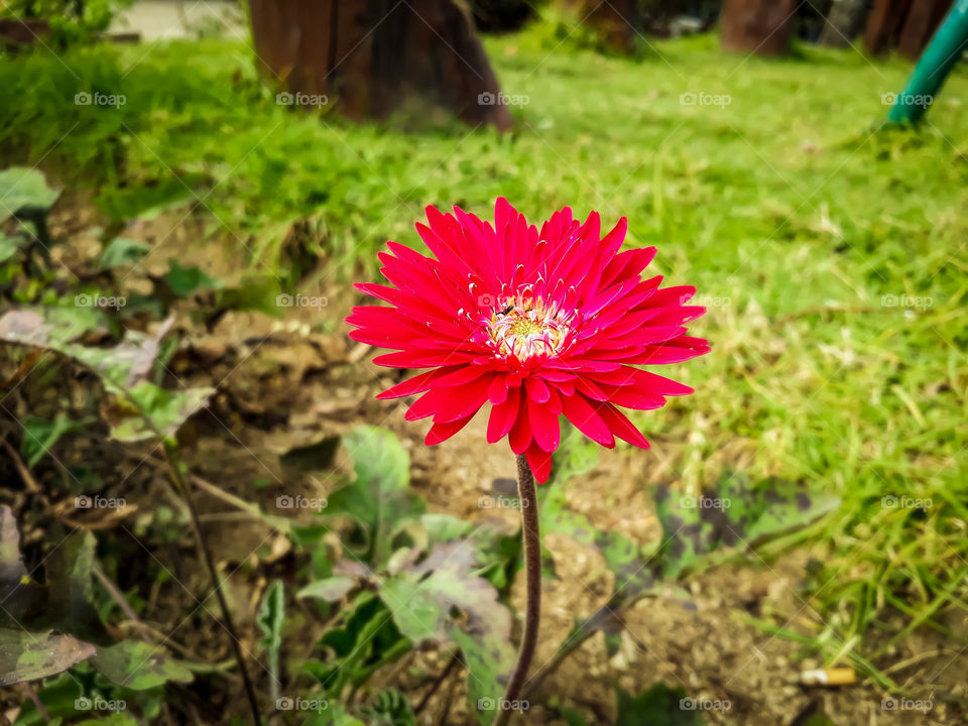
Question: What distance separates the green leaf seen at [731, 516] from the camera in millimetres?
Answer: 266

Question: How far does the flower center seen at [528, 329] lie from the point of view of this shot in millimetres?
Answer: 228

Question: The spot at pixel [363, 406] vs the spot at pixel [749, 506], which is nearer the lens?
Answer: spot at pixel [749, 506]

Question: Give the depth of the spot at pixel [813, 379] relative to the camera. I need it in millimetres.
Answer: 377

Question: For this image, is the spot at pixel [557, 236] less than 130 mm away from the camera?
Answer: no

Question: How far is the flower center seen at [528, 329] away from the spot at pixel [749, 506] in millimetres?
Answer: 109

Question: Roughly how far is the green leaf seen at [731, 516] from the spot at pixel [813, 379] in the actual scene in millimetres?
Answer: 142

